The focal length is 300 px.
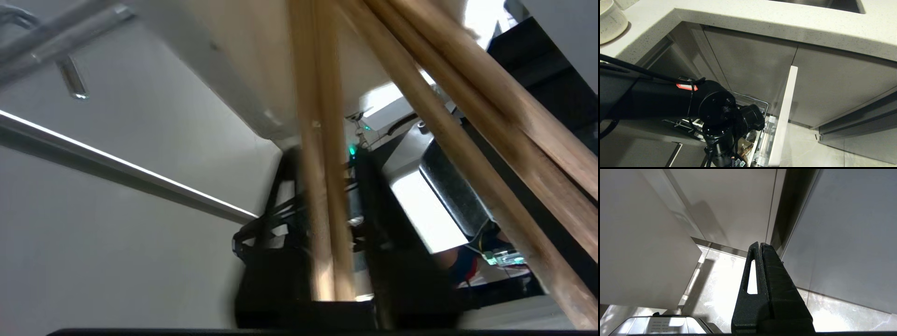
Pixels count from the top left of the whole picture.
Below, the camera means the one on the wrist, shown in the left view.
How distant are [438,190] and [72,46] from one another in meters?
0.50

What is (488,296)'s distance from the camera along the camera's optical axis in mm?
1154

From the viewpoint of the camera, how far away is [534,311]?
932 mm

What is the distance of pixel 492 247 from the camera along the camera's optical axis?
34.8 cm

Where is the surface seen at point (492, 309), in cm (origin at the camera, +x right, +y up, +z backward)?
(69.7, -48.7, -107.6)

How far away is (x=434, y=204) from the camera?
11.98 inches

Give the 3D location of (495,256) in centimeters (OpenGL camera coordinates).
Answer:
(23.0, -9.7, -35.1)

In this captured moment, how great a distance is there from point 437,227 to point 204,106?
1.935ft

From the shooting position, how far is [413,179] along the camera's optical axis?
0.28 m

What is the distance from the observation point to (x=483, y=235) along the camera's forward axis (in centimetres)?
34.4

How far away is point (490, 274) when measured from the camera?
1.19 m

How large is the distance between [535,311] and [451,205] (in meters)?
0.94

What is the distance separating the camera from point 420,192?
29.5 centimetres

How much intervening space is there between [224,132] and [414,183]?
22.72 inches

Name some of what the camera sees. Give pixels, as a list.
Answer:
- chrome rack wire (56,43)
